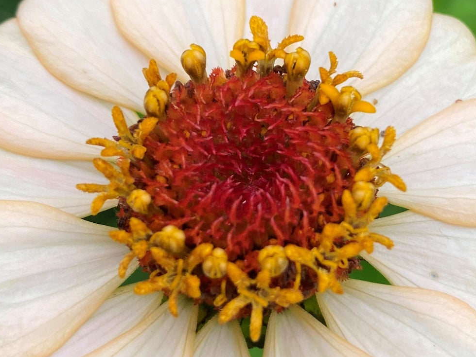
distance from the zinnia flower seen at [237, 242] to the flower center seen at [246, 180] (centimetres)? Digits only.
0.8
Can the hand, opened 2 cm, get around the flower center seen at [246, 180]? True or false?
False.
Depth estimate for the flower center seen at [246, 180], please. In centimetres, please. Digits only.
14.7
